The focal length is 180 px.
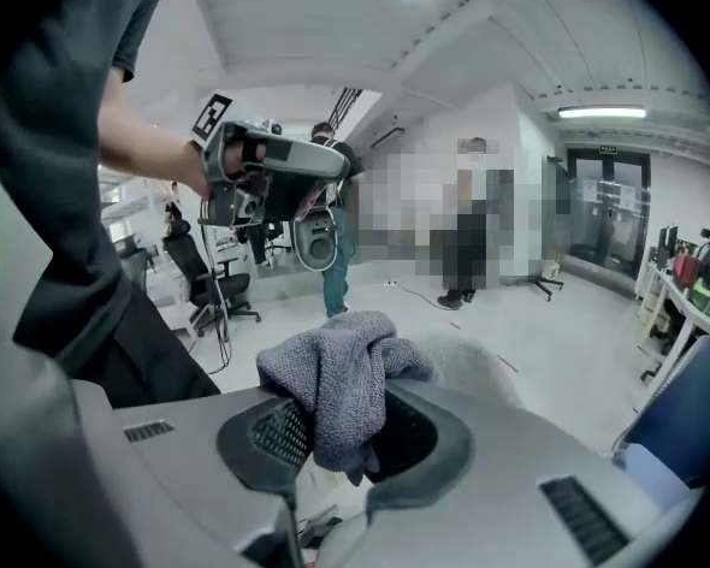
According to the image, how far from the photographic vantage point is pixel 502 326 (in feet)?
4.865

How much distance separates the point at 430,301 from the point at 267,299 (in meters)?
2.039

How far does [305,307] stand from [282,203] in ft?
6.576

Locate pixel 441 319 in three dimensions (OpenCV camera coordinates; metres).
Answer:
(0.857, 0.351, 1.715)

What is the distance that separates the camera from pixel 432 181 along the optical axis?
3.168 meters

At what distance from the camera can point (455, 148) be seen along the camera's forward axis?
2500mm

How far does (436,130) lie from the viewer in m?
2.713

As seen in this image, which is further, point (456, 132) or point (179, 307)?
point (456, 132)

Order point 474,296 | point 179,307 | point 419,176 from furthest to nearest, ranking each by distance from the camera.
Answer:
point 419,176, point 474,296, point 179,307

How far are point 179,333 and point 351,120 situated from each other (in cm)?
445.8

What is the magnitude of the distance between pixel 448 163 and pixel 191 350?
4480 millimetres

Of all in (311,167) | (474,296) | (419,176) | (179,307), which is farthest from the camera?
(419,176)

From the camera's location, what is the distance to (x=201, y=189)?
0.531ft

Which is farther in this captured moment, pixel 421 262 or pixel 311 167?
pixel 421 262

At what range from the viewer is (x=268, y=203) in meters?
0.185

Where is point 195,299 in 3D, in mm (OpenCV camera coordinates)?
(-1441, 134, 1326)

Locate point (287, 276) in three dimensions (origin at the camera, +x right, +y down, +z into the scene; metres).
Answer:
(-0.879, -0.102, 2.272)

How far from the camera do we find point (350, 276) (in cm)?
252.7

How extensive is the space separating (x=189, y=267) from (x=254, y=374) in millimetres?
1178

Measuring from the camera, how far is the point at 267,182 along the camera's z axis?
169 millimetres

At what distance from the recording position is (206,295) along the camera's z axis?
1.374 meters

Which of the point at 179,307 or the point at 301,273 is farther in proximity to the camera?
the point at 301,273

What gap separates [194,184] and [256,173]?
0.090 meters
